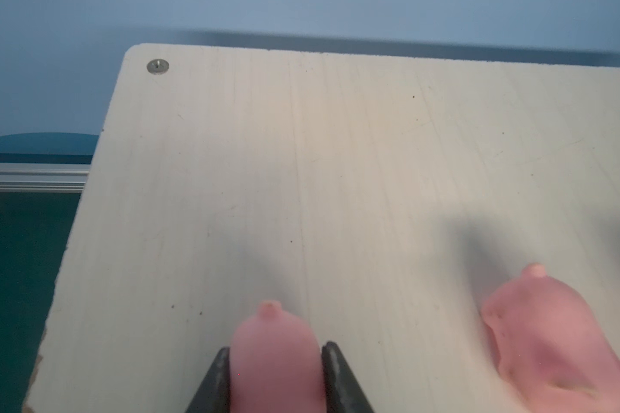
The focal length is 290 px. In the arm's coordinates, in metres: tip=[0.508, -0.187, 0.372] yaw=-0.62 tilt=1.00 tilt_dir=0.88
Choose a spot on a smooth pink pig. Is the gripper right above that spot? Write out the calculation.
Smooth pink pig: at (277, 376)
Where the gripper would land: (272, 360)
Offset right in the image ≈ -0.001 m
Offset up in the image ≈ -0.004 m
Image right, in the arm's axes = (cos(yaw), sin(yaw)) = (cos(-0.62), sin(-0.62)) = (0.814, -0.581)
Image up, in the arm's axes = (-sin(yaw), cos(yaw)) = (0.581, 0.814)
Move = offset right * image right + offset up * image up = -0.001 * (0.814, -0.581) + (-0.004) * (0.581, 0.814) = (-0.003, -0.003) m
New position = tip + move = (0.508, -0.187) + (-0.003, -0.003) = (0.505, -0.190) m
Distance to move = sqrt((-0.003)^2 + (-0.003)^2) = 0.004 m
Lined up (within 0.02 m)? 0.004 < 0.02, so yes
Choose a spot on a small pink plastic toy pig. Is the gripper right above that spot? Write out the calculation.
Small pink plastic toy pig: at (567, 374)
Where the gripper would land: (272, 360)
Offset right in the image ≈ 0.085 m
Offset up in the image ≈ -0.004 m
Image right, in the arm's axes = (cos(yaw), sin(yaw)) = (cos(-0.62), sin(-0.62)) = (0.814, -0.581)
Image up, in the arm's axes = (-sin(yaw), cos(yaw)) = (0.581, 0.814)
Move = offset right * image right + offset up * image up = 0.085 * (0.814, -0.581) + (-0.004) * (0.581, 0.814) = (0.067, -0.053) m
New position = tip + move = (0.508, -0.187) + (0.067, -0.053) = (0.575, -0.240) m
Distance to move = sqrt(0.067^2 + (-0.053)^2) = 0.085 m
Lined up (within 0.02 m)? 0.085 >= 0.02, so no
